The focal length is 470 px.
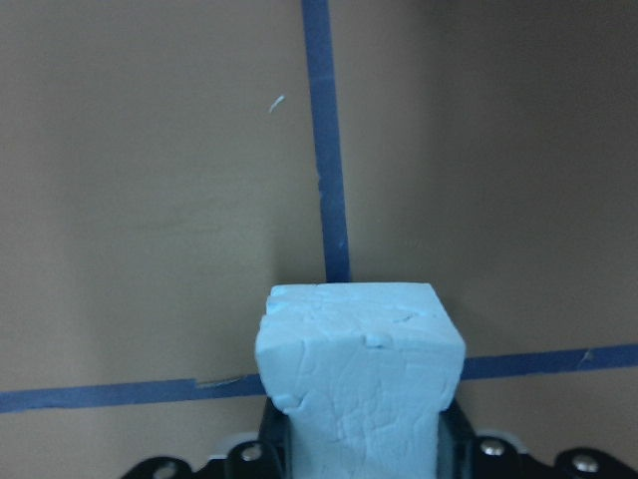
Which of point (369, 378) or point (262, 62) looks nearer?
point (369, 378)

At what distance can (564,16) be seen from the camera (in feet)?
0.561

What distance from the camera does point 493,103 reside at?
0.179 meters

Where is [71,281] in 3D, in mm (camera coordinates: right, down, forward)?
(-110, 19, 200)

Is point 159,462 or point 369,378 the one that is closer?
point 159,462

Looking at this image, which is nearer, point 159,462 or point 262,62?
point 159,462

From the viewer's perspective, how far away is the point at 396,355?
0.132m

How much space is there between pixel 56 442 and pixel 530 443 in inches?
8.68

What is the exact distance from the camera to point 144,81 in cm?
18.0

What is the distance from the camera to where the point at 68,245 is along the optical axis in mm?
196

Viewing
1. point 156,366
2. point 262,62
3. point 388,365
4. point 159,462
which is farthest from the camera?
point 156,366

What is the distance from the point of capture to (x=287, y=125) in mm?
183

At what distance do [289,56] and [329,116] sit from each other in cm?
2.7

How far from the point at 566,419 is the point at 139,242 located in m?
0.204

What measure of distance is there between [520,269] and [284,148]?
10.9cm

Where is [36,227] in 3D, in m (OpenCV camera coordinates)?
(-0.121, -0.005, 0.194)

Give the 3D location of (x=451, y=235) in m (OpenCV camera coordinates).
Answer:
(0.051, -0.001, 0.191)

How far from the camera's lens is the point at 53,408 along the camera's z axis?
212mm

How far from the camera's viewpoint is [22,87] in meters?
0.181

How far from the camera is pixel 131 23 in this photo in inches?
6.89

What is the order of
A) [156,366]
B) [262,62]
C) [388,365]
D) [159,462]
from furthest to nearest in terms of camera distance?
[156,366] → [262,62] → [388,365] → [159,462]

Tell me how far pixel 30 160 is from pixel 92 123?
0.031 meters

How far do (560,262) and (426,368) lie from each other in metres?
0.095
